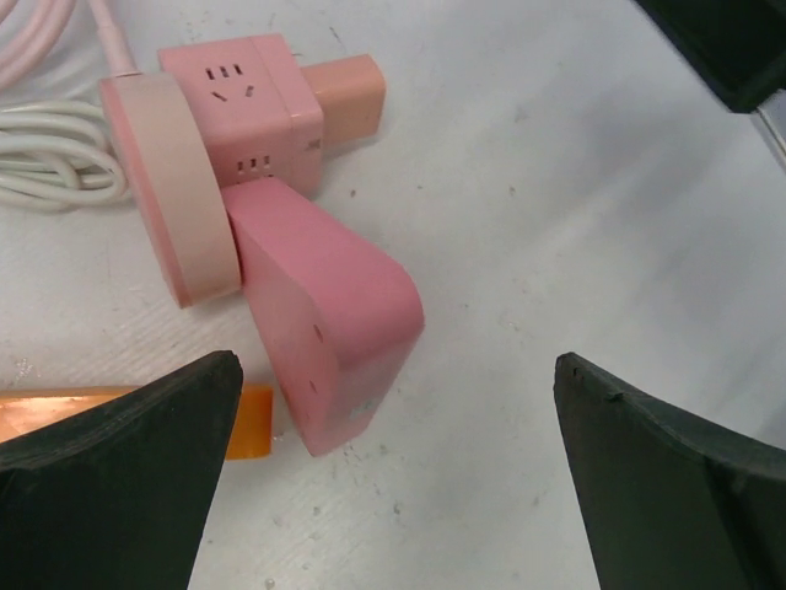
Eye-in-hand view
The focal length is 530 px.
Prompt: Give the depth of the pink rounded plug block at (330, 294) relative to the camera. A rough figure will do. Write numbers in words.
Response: six inches

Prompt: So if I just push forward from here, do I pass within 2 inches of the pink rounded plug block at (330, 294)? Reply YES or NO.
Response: YES

